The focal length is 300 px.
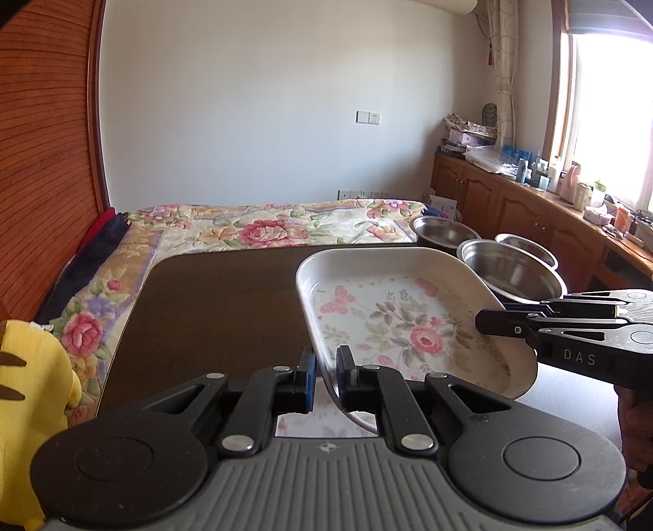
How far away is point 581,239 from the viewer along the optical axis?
1008 mm

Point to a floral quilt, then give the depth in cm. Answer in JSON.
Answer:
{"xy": [265, 229], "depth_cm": 116.2}

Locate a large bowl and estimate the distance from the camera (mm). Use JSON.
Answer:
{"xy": [514, 272], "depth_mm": 412}

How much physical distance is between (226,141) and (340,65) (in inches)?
36.15

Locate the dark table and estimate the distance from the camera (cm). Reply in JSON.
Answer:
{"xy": [212, 311], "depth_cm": 34.0}

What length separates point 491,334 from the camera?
18.3 centimetres

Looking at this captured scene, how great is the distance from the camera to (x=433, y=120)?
1957 millimetres

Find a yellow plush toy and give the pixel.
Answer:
(29,404)

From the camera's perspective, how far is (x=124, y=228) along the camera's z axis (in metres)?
0.966

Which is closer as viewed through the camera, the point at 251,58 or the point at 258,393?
the point at 258,393

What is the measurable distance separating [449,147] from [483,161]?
42.3 centimetres

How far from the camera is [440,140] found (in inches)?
80.87

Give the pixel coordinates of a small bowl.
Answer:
(528, 245)

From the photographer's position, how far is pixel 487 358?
0.587 ft

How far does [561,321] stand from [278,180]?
206.6 cm

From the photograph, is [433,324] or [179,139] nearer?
[433,324]

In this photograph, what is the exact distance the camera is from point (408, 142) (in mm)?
2027

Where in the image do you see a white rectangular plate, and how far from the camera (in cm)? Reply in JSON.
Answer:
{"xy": [391, 323], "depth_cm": 19.5}

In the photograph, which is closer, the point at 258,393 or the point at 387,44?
the point at 258,393

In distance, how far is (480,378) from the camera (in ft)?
0.547

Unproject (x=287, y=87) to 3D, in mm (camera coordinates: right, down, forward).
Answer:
(-273, -1275, 1661)

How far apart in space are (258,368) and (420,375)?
0.545 feet

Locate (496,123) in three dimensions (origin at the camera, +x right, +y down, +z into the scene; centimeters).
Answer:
(126.5, -122.4, 181.7)
